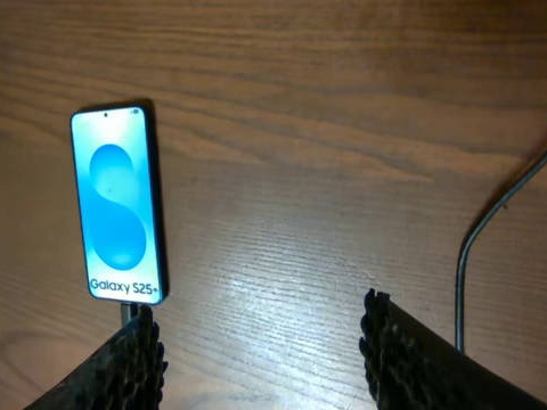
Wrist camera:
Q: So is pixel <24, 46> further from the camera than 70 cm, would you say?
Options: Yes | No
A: No
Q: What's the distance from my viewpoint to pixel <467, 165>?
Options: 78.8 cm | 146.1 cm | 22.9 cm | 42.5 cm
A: 22.9 cm
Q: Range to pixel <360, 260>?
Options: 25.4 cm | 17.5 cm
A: 25.4 cm
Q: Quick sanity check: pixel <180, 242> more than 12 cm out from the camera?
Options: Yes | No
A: Yes
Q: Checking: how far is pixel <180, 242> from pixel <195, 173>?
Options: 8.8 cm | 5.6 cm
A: 5.6 cm
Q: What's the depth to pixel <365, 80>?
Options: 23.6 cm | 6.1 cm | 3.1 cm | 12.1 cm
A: 23.6 cm
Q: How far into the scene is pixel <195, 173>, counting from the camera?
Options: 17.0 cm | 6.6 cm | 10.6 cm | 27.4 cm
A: 27.4 cm
